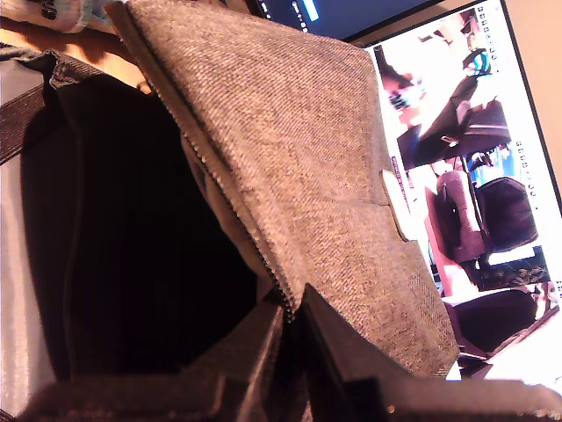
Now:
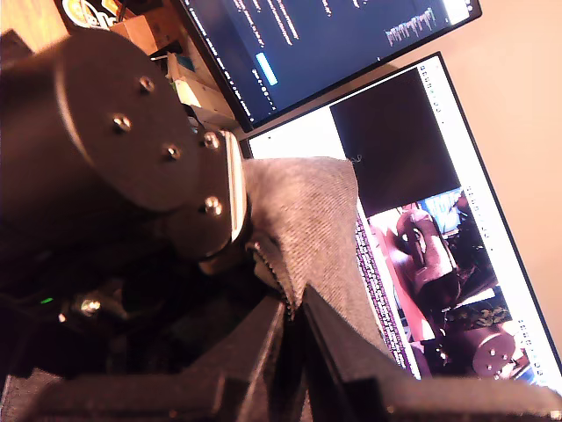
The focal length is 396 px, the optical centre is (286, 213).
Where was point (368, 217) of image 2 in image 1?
[407, 170]
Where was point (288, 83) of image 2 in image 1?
[330, 19]
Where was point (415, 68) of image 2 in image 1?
[472, 9]
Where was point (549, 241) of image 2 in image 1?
out of view
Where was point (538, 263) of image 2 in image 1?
out of view
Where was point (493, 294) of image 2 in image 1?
[532, 254]
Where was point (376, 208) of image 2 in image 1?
[416, 161]
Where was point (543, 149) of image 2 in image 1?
out of view
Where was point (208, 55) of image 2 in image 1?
out of view
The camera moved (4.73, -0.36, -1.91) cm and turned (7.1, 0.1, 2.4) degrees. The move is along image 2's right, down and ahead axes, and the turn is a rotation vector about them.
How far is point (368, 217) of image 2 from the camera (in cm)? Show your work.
Same point in image 1: (407, 170)
Lens distortion: small
Corrected for the turn = (407, 170) rotated by (-7.1, -0.1, -2.4) degrees = (405, 214)
Disparity in x = 405 - 368 = 37 px
Pixels from centre = 405 - 286 = 119 px
Depth = (focal length * move right - pixels from centre * move ahead) / disparity = (396 * 4.73 - 119 * (-1.91)) / 37 = (1873.08 - (-227.29)) / 37 = 2100.37 / 37 = 56.8 cm
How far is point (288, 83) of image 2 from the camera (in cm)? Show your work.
Same point in image 1: (330, 19)
Lens distortion: small
Corrected for the turn = (330, 19) rotated by (-7.1, -0.1, -2.4) degrees = (320, 75)
Disparity in x = 320 - 288 = 32 px
Pixels from centre = 320 - 286 = 34 px
Depth = (focal length * move right - pixels from centre * move ahead) / disparity = (396 * 4.73 - 34 * (-1.91)) / 32 = (1873.08 - (-64.94)) / 32 = 1938.02 / 32 = 60.6 cm
